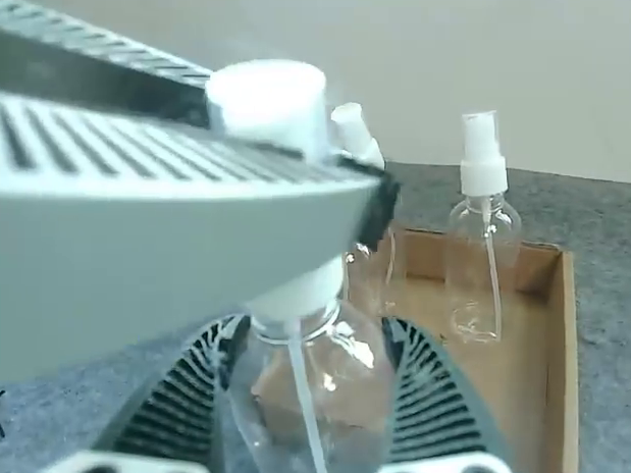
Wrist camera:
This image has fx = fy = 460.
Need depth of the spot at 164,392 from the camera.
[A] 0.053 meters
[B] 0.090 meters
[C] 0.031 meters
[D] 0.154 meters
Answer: B
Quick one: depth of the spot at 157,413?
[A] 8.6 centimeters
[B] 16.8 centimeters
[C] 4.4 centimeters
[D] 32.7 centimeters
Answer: A
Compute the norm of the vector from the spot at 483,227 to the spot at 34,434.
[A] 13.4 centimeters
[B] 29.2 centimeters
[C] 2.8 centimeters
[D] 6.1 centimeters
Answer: B
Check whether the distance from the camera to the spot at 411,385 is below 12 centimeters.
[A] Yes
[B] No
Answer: A
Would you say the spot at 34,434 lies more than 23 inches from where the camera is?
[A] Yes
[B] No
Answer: B
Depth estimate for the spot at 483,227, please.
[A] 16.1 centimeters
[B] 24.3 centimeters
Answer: B
